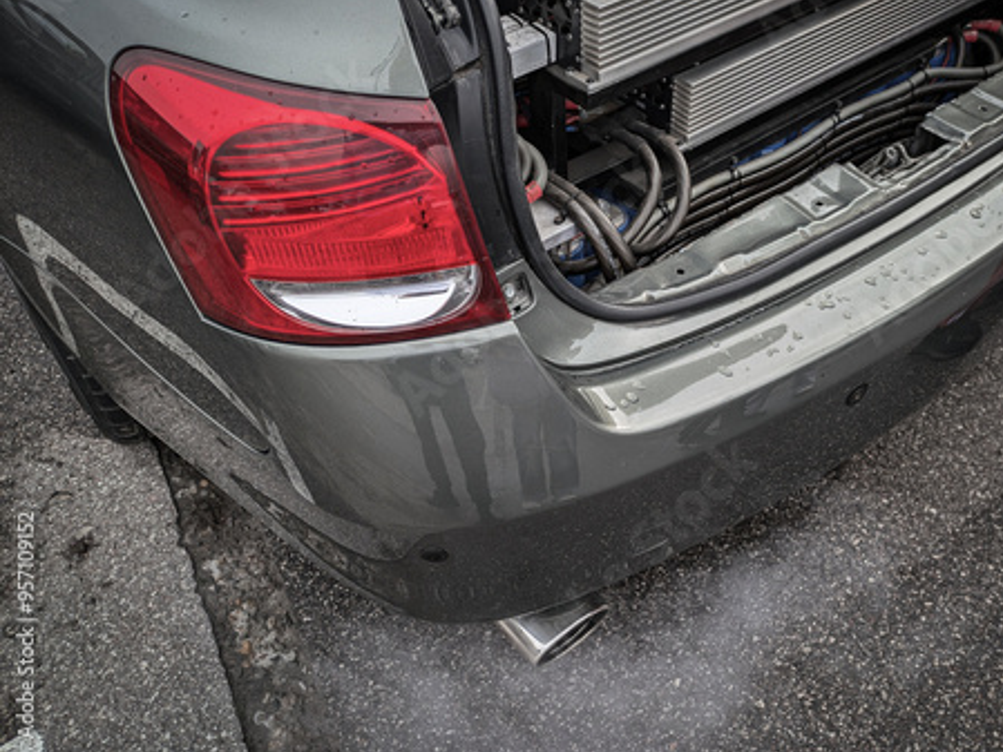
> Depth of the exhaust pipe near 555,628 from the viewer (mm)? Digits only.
1431
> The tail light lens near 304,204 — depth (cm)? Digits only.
107.6
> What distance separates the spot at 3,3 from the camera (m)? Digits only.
1.160
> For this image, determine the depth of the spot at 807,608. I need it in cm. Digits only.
159.4
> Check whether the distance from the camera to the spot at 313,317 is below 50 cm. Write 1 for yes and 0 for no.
0
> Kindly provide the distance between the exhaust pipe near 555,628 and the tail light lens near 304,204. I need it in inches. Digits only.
22.7
